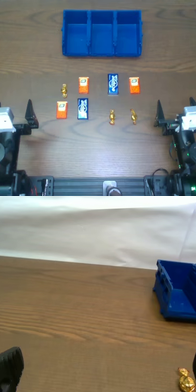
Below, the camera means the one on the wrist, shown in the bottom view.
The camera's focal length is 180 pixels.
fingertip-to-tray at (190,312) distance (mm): 309
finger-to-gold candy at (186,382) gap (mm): 216
